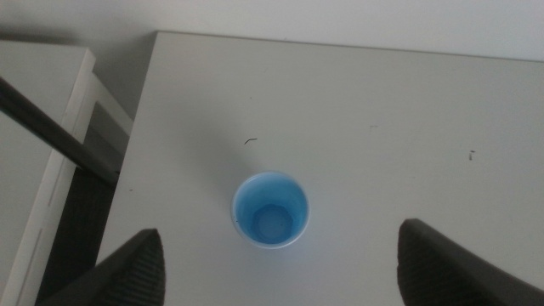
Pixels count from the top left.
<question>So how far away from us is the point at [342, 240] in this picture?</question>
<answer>41.8 cm</answer>
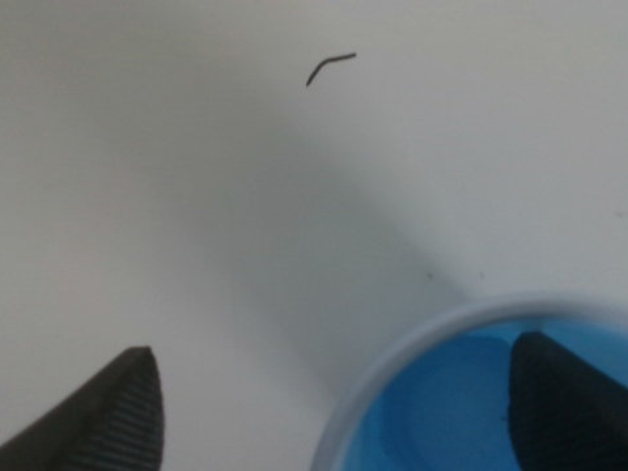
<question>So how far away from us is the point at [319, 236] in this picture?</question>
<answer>17.3 cm</answer>
